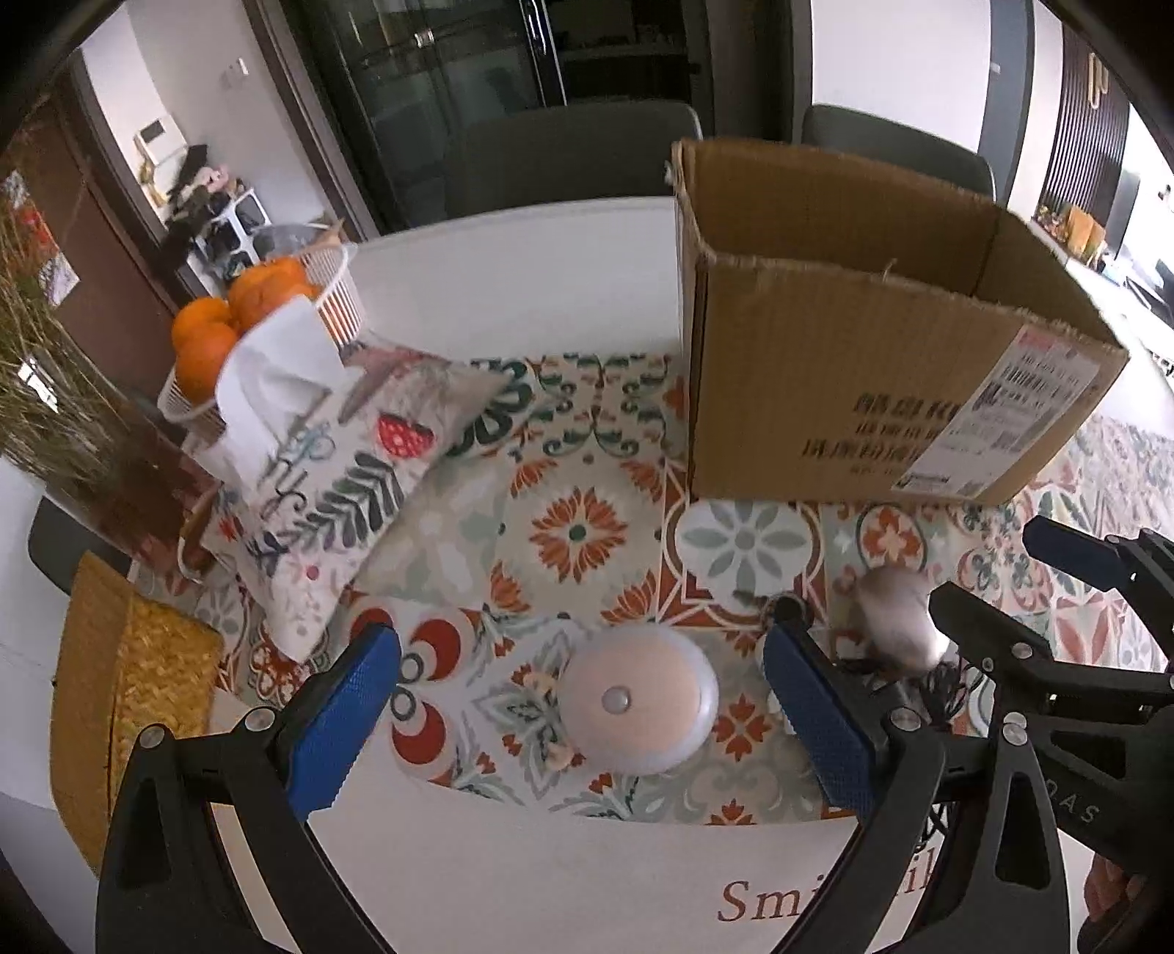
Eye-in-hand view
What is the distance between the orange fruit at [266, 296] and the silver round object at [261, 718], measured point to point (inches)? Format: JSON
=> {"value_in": 14.2}
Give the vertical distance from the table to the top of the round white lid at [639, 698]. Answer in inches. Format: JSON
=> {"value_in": 1.4}
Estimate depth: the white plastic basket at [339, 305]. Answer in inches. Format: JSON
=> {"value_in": 13.9}
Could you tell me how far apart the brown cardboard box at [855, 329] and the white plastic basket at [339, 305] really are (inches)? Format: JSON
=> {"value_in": 16.2}
